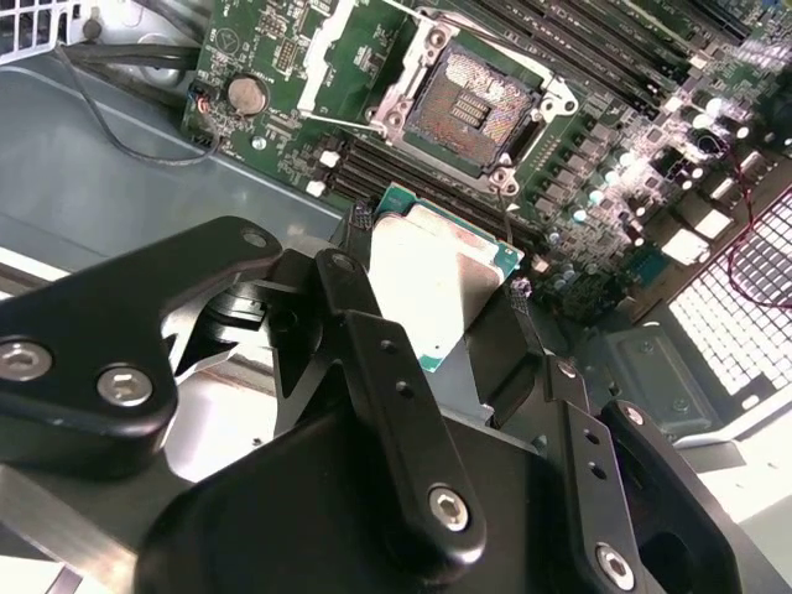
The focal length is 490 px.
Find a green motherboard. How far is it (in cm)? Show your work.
Position in the image: (576, 118)
Edge pixels: (241, 160), (775, 160)
Apparent size = 775 - 241 = 534 px
True size: about 30.6 cm
Distance = focal length * true size / apparent size = 490 * 30.6 / 534 = 28.1 cm
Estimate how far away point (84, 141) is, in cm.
24.0
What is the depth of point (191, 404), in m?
0.408
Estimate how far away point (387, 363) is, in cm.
8.6
